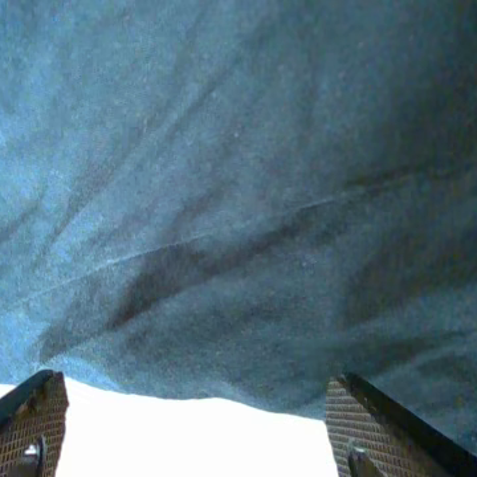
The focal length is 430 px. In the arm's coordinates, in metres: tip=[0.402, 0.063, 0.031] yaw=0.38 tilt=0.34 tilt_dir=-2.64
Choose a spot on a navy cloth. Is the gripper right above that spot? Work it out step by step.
Navy cloth: pixel (170, 199)
Spot straight below the gripper: (236, 304)
Offset right in the image ≈ -0.021 m
Offset up in the image ≈ 0.029 m
Image right, in the arm's axes = (cos(yaw), sin(yaw)) = (cos(0.38), sin(0.38)) = (0.929, 0.371)
Image up, in the arm's axes = (-sin(yaw), cos(yaw)) = (-0.371, 0.929)
Move = offset right · image right + offset up · image up = -0.021 · (0.929, 0.371) + 0.029 · (-0.371, 0.929) = (-0.030, 0.019) m
Goal = tip + move = (0.402, 0.063) + (-0.030, 0.019) = (0.372, 0.082) m
Length of the move = √((-0.030)² + 0.019²) = 0.036 m
Lined up (within 0.02 m)? 0.036 ≥ 0.02, so no
